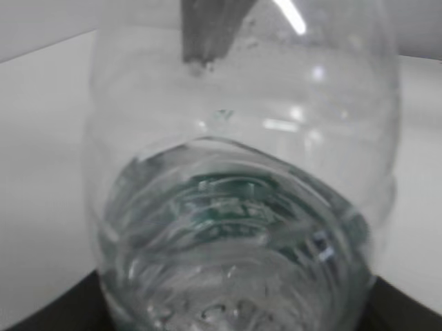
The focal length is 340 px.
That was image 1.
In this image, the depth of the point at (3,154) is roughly 0.218 m.
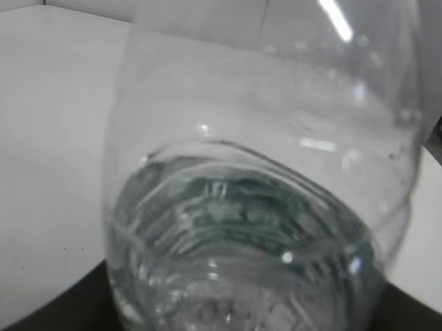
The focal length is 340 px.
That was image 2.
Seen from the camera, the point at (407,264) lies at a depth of 0.163 m.
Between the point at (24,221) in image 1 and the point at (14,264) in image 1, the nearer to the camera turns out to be the point at (14,264) in image 1.
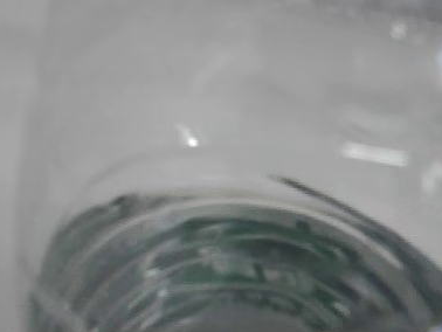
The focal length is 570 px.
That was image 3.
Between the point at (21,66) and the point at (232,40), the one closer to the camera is the point at (21,66).
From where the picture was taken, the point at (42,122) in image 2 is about 0.209 m away.
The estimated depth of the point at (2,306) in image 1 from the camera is 0.130 m.
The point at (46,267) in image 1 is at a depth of 0.147 m.
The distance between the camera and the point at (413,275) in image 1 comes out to 0.153 m.
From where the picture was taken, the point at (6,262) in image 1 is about 0.146 m away.
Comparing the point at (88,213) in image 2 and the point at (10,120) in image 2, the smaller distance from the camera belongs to the point at (88,213) in image 2.
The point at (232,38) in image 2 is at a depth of 0.404 m.
